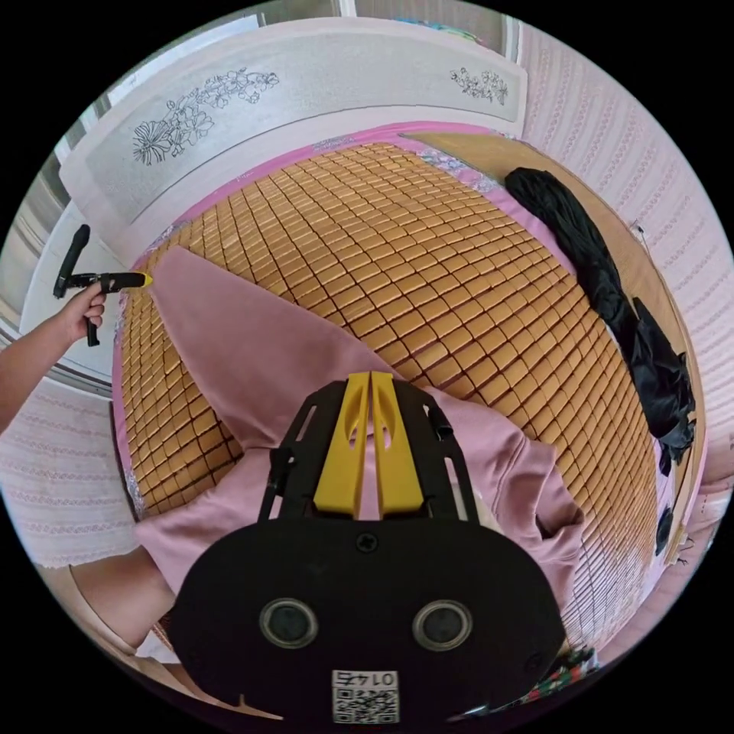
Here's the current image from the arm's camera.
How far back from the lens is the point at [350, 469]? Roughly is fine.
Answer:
approx. 7cm
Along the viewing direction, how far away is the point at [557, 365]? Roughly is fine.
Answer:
approx. 22cm
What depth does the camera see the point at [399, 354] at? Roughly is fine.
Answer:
approx. 23cm
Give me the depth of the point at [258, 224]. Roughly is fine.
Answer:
approx. 31cm
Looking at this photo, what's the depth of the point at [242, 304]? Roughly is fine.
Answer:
approx. 26cm
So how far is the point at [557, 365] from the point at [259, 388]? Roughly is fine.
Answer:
approx. 38cm
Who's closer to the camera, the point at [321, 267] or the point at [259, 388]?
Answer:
the point at [259, 388]
